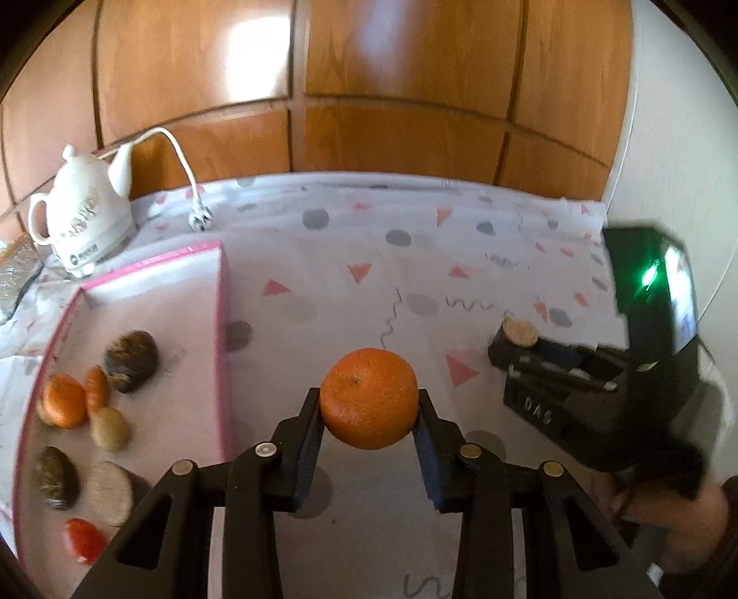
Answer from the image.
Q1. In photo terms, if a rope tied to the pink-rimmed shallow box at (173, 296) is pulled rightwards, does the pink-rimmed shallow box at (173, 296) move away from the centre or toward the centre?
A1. toward the centre

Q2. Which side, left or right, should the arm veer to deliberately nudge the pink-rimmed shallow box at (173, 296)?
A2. left

